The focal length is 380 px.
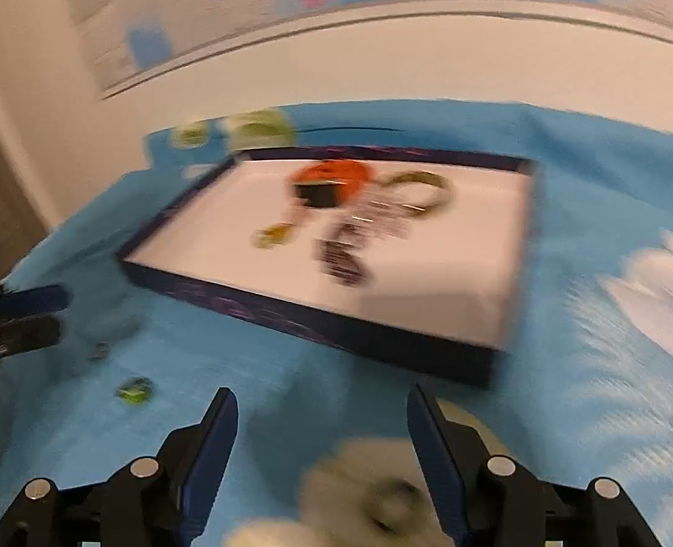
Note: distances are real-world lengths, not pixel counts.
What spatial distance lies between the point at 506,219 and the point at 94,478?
1.030 ft

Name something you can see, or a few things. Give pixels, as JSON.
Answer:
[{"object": "dark ring", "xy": [388, 499]}]

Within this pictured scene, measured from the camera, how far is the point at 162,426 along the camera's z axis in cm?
18.1

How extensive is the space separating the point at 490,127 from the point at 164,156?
0.50 metres

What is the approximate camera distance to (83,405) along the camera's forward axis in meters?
0.20

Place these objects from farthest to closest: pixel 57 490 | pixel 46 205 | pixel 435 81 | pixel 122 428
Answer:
pixel 46 205 > pixel 435 81 > pixel 122 428 > pixel 57 490

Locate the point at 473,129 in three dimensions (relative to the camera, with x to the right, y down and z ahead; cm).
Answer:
(13.2, -14.1, 33.3)

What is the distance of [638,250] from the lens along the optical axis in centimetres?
19.9

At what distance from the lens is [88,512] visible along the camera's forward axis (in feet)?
0.19

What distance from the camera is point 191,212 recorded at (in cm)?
34.1

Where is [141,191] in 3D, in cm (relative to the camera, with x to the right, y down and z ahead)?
(-26.3, -11.6, 45.9)

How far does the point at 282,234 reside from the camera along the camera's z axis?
0.29 metres

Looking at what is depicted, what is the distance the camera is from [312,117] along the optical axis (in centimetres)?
41.7

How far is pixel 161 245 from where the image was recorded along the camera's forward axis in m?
0.31

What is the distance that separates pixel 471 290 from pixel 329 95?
1.006 ft

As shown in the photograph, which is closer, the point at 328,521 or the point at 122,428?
the point at 328,521

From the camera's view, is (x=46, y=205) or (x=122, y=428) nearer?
(x=122, y=428)

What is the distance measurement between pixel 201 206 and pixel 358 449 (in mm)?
281
